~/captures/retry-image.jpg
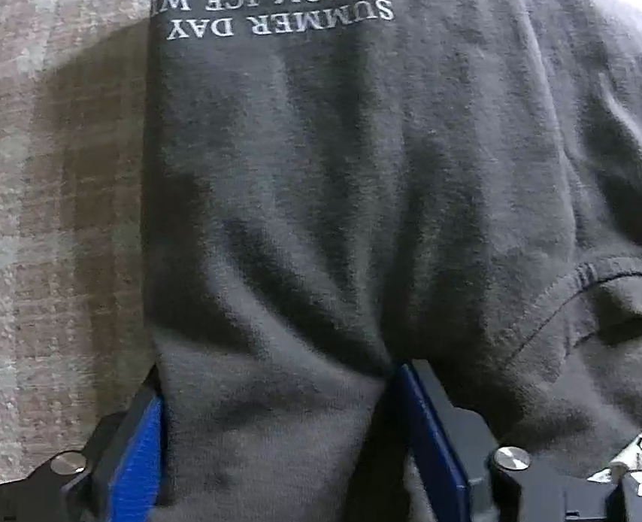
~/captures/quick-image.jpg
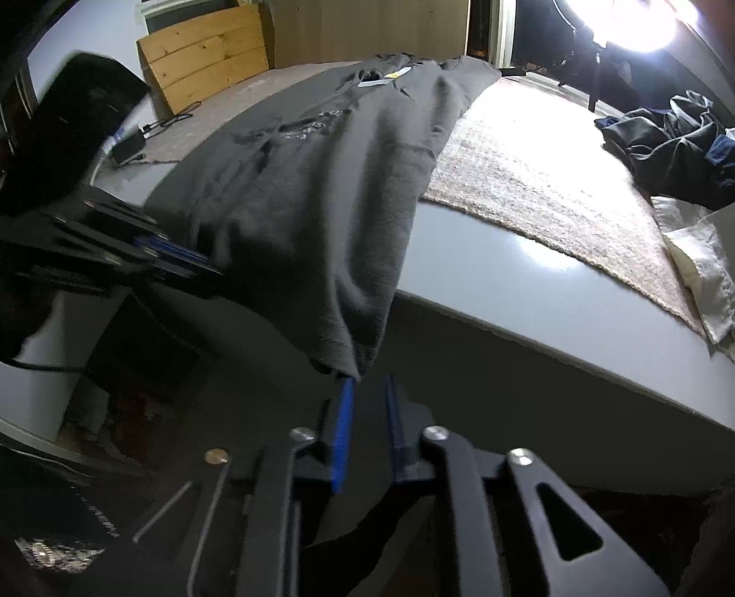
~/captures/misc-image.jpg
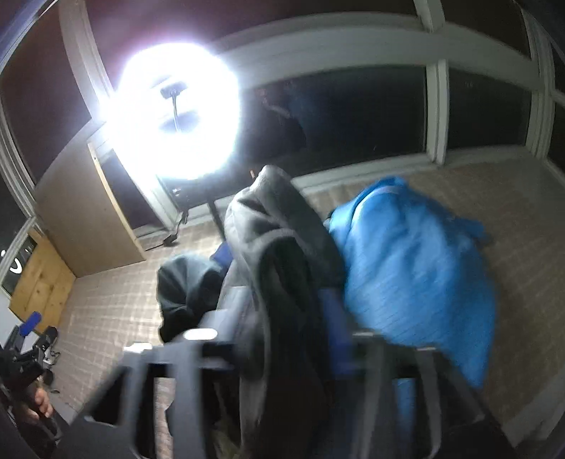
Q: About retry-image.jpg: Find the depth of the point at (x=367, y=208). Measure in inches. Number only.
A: 4.1
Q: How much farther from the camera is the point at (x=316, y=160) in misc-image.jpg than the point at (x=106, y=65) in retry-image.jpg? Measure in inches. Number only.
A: 17.2
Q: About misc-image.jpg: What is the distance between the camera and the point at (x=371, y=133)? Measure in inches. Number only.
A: 20.0
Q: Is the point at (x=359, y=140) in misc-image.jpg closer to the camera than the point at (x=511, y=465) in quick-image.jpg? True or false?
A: False
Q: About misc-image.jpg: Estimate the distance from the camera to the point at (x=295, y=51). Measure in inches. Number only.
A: 13.1
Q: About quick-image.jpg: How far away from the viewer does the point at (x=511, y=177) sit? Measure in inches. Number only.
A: 6.3
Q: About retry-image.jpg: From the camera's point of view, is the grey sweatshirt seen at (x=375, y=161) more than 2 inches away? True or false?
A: True
